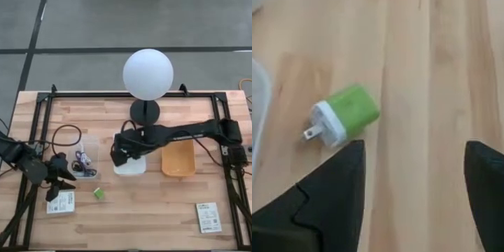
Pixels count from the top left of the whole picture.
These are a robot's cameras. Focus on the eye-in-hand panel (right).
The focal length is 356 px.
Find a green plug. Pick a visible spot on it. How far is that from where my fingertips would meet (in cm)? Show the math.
Where the fingertips would meet: pixel (417, 156), depth ≈ 11.0 cm
Green plug: pixel (343, 116), depth ≈ 24.4 cm
Ahead = object depth - fingertip depth = 24.4 - 11.0 = 13.4 cm
Right of the fingertips ≈ -3.8 cm
Down from the fingertips ≈ -0.4 cm
Total distance = √(ahead² + right² + down²) = √(13.4² + (-3.8)² + (-0.4)²) = 13.9 cm
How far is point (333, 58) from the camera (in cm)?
29.8
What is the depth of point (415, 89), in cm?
31.9
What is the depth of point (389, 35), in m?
0.333
